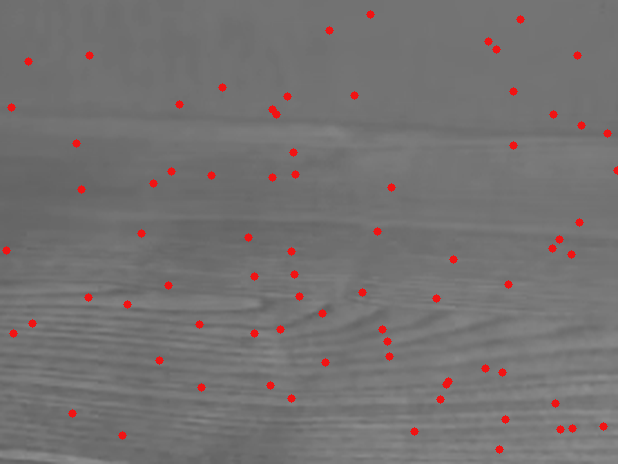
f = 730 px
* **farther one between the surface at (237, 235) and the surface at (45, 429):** the surface at (237, 235)
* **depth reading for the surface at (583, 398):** 34.3 centimeters
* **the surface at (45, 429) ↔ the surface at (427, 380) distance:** 17.9 centimeters
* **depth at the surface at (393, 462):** 31.1 centimeters
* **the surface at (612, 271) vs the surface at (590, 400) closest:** the surface at (590, 400)
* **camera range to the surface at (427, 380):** 35.5 centimeters
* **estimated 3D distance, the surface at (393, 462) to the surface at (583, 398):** 10.1 centimeters
